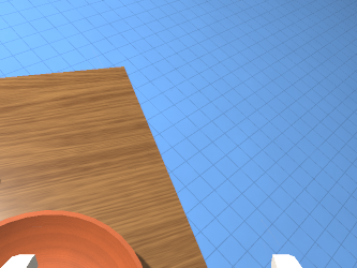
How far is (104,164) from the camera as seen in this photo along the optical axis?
26.3cm

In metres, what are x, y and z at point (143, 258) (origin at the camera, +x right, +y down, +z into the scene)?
(-0.025, 0.087, 0.225)

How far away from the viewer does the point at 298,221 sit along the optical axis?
27.0cm

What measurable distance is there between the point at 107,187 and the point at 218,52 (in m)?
0.211

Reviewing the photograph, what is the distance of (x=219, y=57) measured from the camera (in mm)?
375

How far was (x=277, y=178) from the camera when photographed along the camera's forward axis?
11.49 inches

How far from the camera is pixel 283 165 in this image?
0.992 ft

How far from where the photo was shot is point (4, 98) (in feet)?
0.919

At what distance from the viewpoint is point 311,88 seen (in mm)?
380

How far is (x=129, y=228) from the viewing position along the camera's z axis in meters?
0.236

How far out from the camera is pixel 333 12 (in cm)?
50.0

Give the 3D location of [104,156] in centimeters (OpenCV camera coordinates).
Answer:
(-6.0, 1.8, 26.7)

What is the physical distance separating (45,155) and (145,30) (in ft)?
0.610

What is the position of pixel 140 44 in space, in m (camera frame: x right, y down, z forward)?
(-0.039, -0.094, 0.358)
